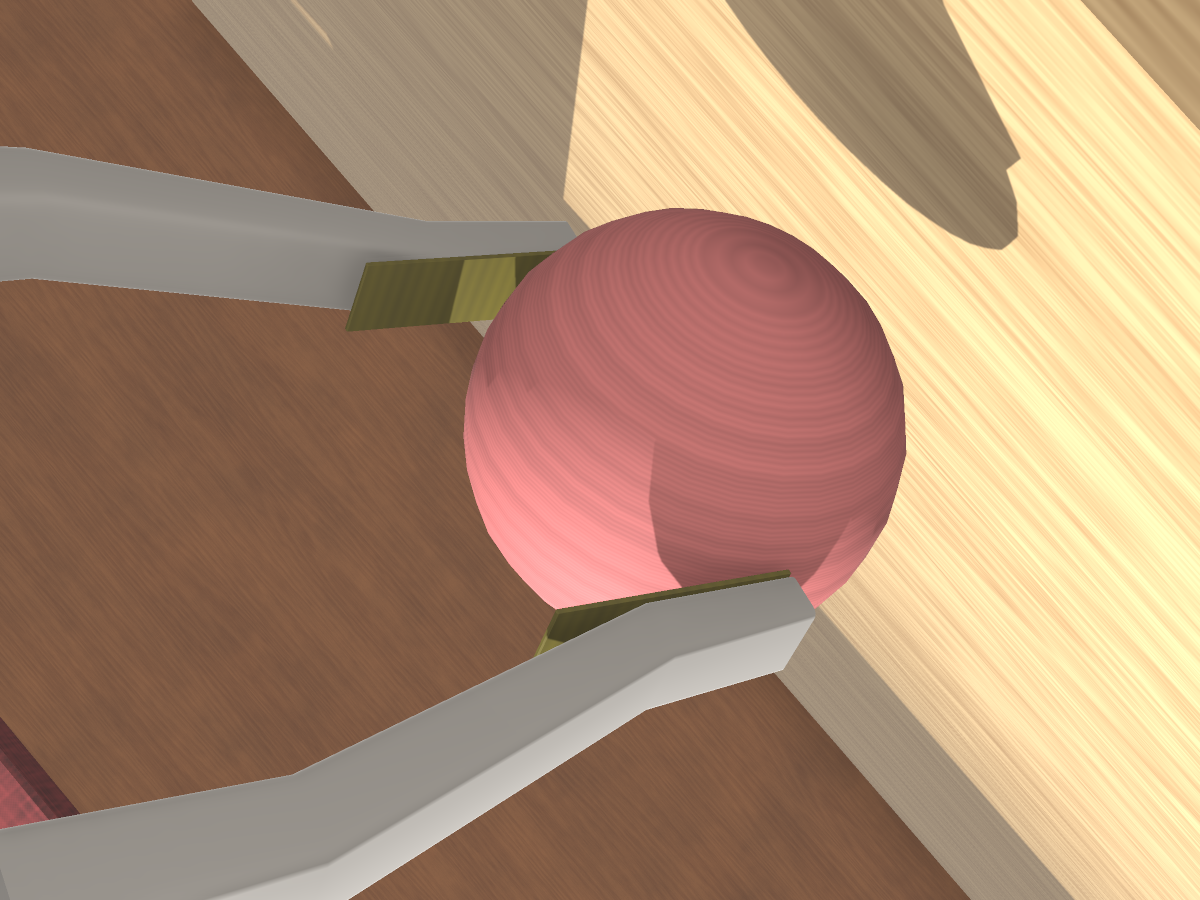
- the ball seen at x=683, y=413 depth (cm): 27
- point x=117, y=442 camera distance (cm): 148
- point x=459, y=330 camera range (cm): 149
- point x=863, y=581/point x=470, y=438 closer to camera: point x=470, y=438
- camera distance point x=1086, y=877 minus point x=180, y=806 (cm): 57
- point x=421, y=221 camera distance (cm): 31
